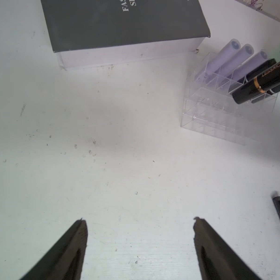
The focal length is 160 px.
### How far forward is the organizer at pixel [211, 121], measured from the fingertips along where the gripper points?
Roughly 222 millimeters ahead of the tips.

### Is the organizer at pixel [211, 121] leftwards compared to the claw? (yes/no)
No

